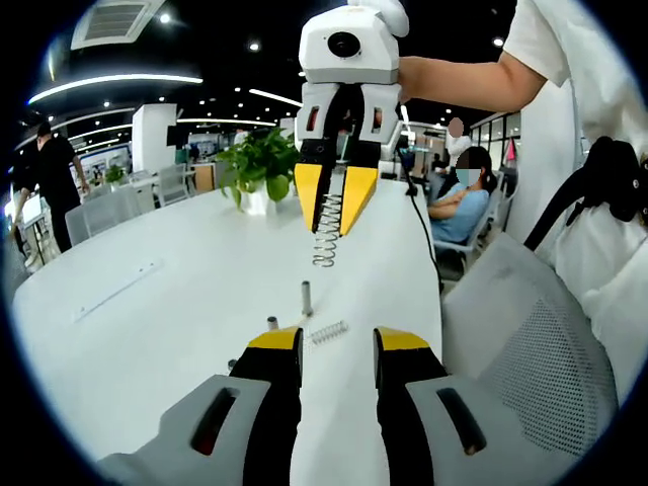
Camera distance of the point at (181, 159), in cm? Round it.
It's about 293 cm away.
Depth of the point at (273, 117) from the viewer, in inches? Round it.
Approximately 211 in.
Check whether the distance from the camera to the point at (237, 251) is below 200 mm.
Nope.
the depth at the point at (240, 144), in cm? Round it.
66 cm or so.
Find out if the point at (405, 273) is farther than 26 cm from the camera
Yep.
